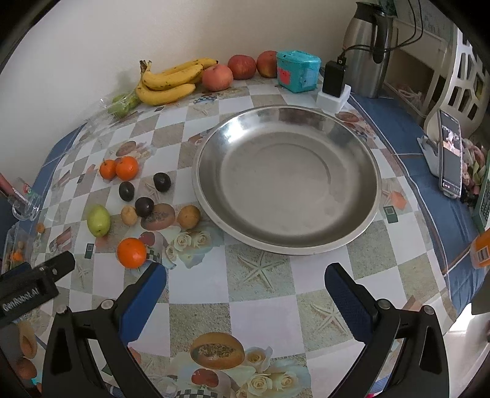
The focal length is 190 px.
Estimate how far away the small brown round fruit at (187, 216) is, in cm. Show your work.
True size ≈ 2.5 cm
Edges: (180, 210), (197, 224)
Apparent size = √((197 − 180)² + (224 − 210)²) = 22 px
Depth = focal length × true size ÷ apparent size = 190 × 2.5 ÷ 22 = 21.6 cm
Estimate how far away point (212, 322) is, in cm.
16.3
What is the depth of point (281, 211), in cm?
21.6
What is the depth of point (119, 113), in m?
0.379
